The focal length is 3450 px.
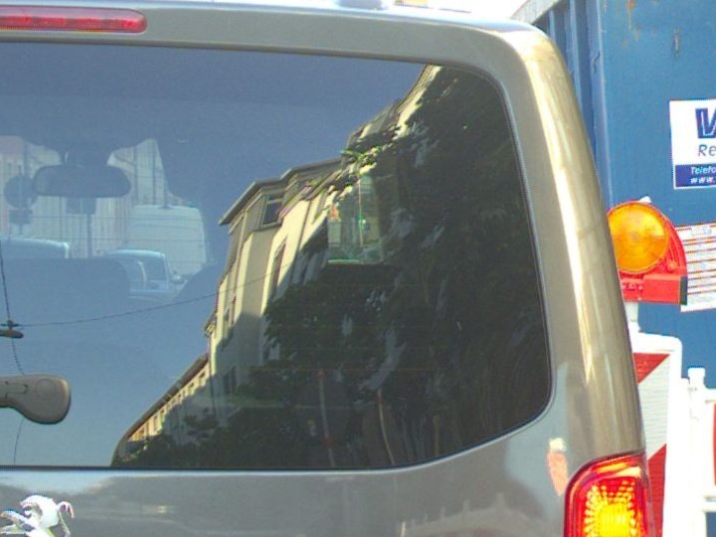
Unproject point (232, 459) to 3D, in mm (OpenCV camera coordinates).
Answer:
(-172, 261, 4758)

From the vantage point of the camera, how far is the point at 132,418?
4770mm

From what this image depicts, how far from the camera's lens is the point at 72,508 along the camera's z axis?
15.4ft

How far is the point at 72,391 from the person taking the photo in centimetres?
472

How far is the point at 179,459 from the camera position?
475cm

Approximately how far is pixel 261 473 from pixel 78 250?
1.30 feet

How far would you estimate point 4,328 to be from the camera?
4775 mm

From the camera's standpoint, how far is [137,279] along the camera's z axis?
4795mm

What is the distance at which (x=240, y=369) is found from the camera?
4.81m

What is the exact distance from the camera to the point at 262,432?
15.6 ft

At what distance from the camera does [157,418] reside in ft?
15.6

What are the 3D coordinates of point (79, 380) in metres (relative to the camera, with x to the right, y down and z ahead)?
(-0.38, 0.15, 4.75)

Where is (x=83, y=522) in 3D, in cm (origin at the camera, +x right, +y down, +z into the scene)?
(-37, 34, 471)
